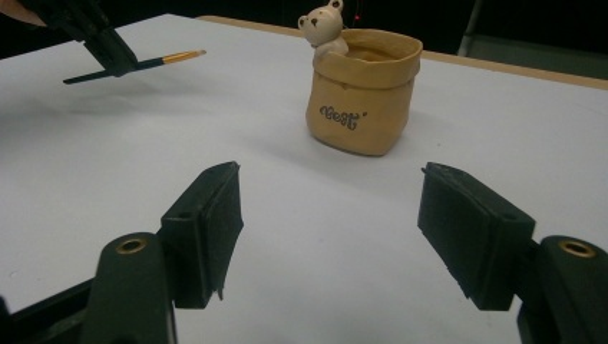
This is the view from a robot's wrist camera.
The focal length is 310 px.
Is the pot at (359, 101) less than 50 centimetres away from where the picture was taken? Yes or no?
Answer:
Yes
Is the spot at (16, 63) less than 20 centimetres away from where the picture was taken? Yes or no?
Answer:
No
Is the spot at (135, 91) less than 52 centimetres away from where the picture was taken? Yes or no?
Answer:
Yes
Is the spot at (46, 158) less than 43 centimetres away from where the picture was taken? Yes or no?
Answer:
Yes
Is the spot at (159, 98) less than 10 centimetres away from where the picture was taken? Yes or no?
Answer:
No
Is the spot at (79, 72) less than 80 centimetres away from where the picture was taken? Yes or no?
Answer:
Yes
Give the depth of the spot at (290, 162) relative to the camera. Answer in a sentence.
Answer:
The spot at (290, 162) sits about 24.7 centimetres away.
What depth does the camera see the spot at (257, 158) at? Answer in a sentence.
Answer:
I'd estimate 25.3 centimetres.
